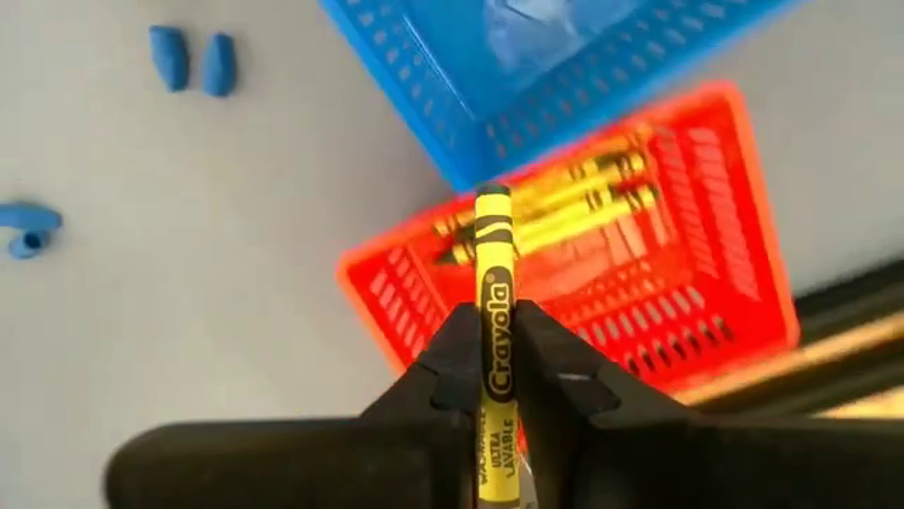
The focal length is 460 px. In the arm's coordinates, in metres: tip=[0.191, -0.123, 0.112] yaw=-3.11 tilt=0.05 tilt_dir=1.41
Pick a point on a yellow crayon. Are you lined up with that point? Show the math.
Yellow crayon: pixel (492, 311)
Spot straight below the gripper: (475, 190)
Offset right in the image ≈ -0.001 m
Offset up in the image ≈ 0.010 m (measured parallel to the ground, though from here the point appears below the landing spot)
Image right, in the arm's axes = (cos(yaw), sin(yaw)) = (cos(-3.11), sin(-3.11)) = (-1.000, -0.032)
Image up, in the arm's axes = (-sin(yaw), cos(yaw)) = (0.032, -1.000)
Move = offset right × image right + offset up × image up = -0.001 × (-1.000, -0.032) + 0.010 × (0.032, -1.000) = (0.001, -0.010) m
Target = tip + move = (0.191, -0.123) + (0.001, -0.010) = (0.192, -0.133) m
Length of the move = √(0.001² + (-0.010)²) = 0.010 m
Lined up (within 0.02 m)? 0.010 < 0.02, so yes
